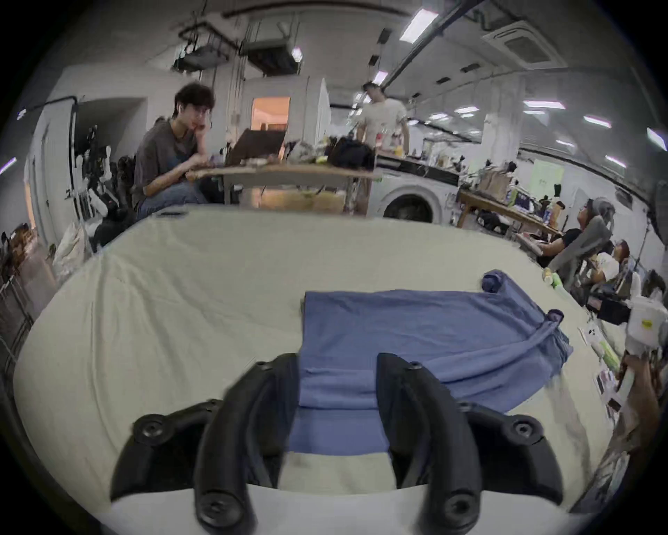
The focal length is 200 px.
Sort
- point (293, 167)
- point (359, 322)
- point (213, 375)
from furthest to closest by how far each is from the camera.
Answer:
point (293, 167) → point (359, 322) → point (213, 375)

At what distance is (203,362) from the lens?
0.705 feet

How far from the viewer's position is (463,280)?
1.524ft

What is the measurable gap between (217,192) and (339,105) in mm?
7149

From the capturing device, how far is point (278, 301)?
1.116 feet

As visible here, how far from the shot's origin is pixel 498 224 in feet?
10.152

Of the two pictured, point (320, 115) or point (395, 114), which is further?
point (320, 115)

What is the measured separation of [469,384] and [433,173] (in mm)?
1161

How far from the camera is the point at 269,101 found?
4.203 m

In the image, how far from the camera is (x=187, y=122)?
0.683 meters

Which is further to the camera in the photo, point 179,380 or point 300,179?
point 300,179

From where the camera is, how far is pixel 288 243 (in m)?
0.531

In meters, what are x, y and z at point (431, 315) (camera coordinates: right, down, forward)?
(0.186, 0.090, 0.344)

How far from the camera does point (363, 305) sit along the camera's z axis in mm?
342

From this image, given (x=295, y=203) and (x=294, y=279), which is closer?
(x=294, y=279)

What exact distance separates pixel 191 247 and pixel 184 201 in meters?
0.560

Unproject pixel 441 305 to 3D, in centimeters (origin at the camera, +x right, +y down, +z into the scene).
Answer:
(21.8, 7.7, 36.0)

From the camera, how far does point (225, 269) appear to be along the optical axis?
1.291 feet

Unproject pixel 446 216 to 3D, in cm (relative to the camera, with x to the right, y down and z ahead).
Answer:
(75.8, -34.6, 117.0)

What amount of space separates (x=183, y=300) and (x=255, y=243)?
0.255 m

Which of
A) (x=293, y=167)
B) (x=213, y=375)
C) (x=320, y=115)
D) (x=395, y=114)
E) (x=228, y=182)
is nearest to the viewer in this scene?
(x=213, y=375)

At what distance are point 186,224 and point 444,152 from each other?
1520 millimetres

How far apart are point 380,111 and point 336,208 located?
904 millimetres
